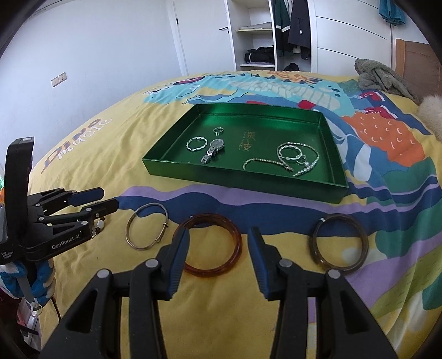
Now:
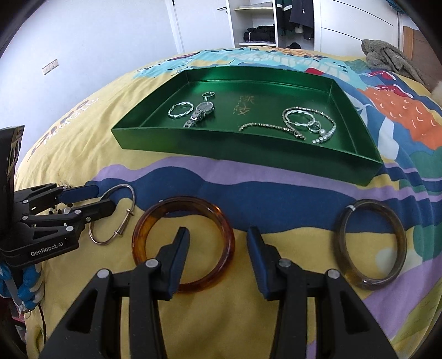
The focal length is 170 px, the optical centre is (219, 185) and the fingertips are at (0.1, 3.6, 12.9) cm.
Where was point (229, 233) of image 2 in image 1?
[238, 236]
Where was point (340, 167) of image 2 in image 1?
[317, 191]
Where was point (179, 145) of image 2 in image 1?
[199, 176]
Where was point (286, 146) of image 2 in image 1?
[278, 178]
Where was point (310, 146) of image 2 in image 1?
[295, 179]
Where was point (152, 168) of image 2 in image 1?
[180, 193]
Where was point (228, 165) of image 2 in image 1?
[237, 191]
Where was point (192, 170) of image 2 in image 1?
[211, 195]
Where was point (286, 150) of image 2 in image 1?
[278, 181]
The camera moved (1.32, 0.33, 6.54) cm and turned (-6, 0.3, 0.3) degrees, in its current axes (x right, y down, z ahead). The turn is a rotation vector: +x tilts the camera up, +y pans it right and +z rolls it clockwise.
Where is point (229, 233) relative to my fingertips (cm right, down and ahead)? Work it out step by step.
Match in image 1: (238, 236)
Lens distortion: too large to triangulate
Depth ≈ 11.0 cm
Right of the camera = (x - centre x) · depth / focal length = (229 - 219) · 11.0 / 170 = 0.6 cm
Down from the camera = (y - centre y) · depth / focal length = (233 - 185) · 11.0 / 170 = 3.1 cm
From the fingertips = (right, down, depth) - fingertips = (0.6, 3.1, 11.0) - (0.1, 3.6, 12.9) = (0.5, -0.5, -1.9) cm
Between the fingers? yes
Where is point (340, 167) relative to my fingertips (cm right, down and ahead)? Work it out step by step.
Match in image 1: (317, 191)
Lens distortion: too large to triangulate
Depth ≈ 11.6 cm
Right of the camera ≈ 10.2 cm
Down from the camera ≈ -1.5 cm
From the fingertips = (right, down, depth) - fingertips = (10.2, -1.5, 11.6) - (0.1, 3.6, 12.9) = (10.1, -5.1, -1.3) cm
Between the fingers? no
